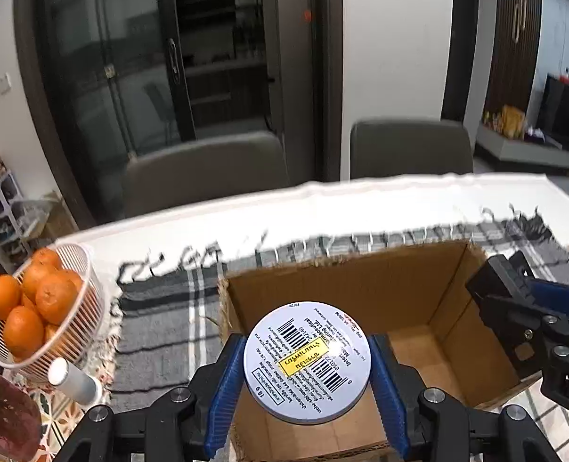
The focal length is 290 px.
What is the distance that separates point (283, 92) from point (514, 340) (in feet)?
5.14

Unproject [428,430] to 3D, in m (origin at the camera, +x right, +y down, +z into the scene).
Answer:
(0.039, 0.054, 0.058)

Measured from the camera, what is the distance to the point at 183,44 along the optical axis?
2.69 m

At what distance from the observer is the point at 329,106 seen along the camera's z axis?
1298 millimetres

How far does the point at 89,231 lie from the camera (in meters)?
0.57

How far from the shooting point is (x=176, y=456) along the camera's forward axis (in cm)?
5.0

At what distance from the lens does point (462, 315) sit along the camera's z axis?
0.25m

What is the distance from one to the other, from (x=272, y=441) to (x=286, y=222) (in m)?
0.36

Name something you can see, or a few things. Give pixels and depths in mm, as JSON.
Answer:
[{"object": "round white tin", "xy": [307, 362], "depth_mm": 97}, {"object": "small white bottle", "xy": [72, 381], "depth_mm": 241}, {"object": "open cardboard box", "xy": [357, 287], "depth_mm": 247}]

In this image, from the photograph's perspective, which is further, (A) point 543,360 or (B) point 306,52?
(B) point 306,52

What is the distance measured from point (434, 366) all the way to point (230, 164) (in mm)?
517

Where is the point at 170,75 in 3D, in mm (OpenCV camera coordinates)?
(-543, -749, 1156)

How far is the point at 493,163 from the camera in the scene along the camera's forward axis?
209.8 cm

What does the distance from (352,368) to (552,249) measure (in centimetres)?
60.7

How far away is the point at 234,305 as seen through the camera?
236 mm

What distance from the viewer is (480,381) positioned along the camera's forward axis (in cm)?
21.5

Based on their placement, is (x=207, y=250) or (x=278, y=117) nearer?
(x=207, y=250)

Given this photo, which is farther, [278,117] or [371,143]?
[278,117]
